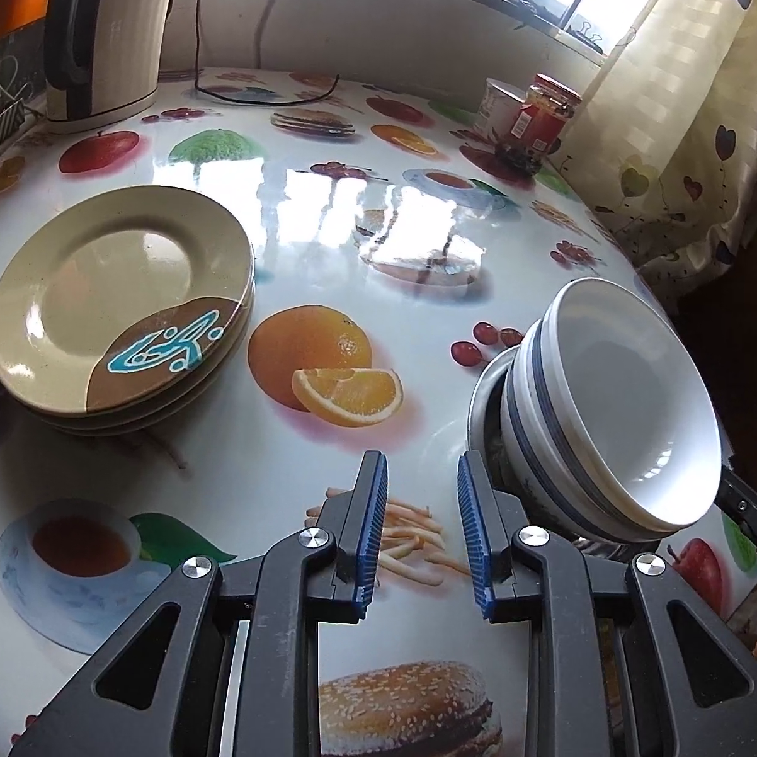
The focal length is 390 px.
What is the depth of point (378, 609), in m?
0.134
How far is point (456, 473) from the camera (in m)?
0.183
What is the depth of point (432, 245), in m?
0.281
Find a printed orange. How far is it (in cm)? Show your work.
Location: (349, 398)
Endpoints: (298, 398), (402, 398)
Size in pixels = 402 - 298 = 104 px
Physical size ≈ 5.2 cm
Depth = focal length × physical size / size in pixels = 390 × 5.2 / 104 = 19.5 cm
